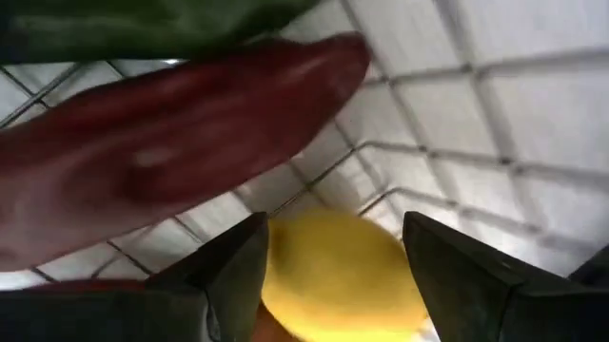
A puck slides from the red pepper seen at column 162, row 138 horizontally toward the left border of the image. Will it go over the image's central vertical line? no
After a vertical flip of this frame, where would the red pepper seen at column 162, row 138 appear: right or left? left
